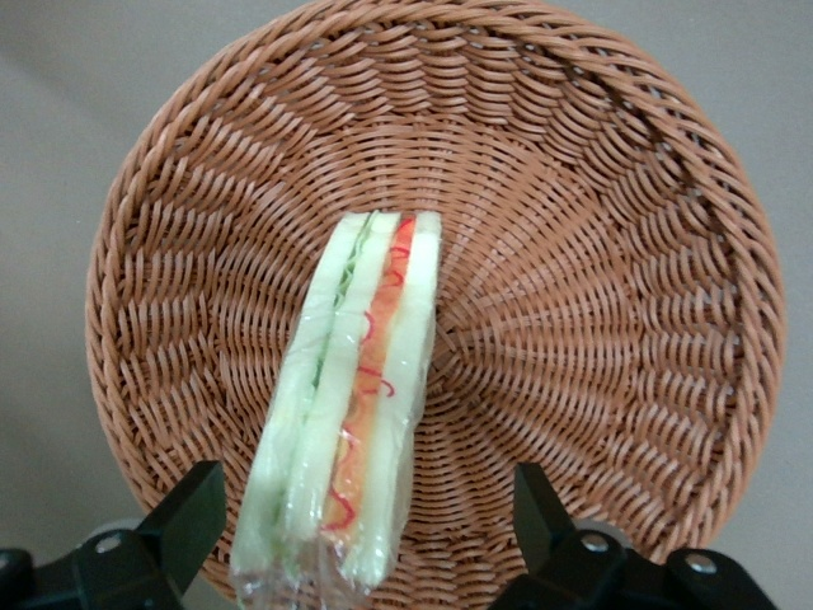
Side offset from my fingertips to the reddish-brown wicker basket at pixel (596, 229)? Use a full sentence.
To line the gripper up with the reddish-brown wicker basket, it needs to move 10 centimeters to the right.

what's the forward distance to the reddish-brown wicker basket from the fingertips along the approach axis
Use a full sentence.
Along the tool axis, the reddish-brown wicker basket sits beyond the tool tip by 8 centimeters.

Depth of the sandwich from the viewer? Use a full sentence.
Relative to the camera, the sandwich sits at a depth of 17 centimeters.

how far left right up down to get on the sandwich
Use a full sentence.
To aim the arm at the sandwich, jog it 0 centimeters to the left and 2 centimeters up.

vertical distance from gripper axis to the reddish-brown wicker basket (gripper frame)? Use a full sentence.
To bring the jaws onto the reddish-brown wicker basket vertically in the wrist view, the gripper should travel 8 centimeters up.

